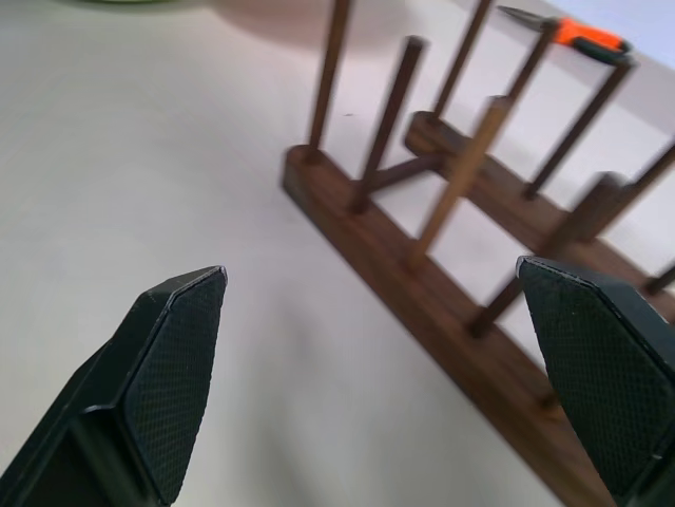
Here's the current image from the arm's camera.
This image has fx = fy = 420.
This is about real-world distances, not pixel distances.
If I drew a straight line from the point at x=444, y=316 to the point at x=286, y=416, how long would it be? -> Best guess: 7.4 cm.
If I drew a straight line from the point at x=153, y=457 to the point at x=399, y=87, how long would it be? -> Best guess: 14.0 cm.
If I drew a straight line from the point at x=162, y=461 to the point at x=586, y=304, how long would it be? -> Best guess: 7.8 cm.
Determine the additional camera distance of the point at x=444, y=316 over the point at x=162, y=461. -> Depth difference is 10.3 cm.
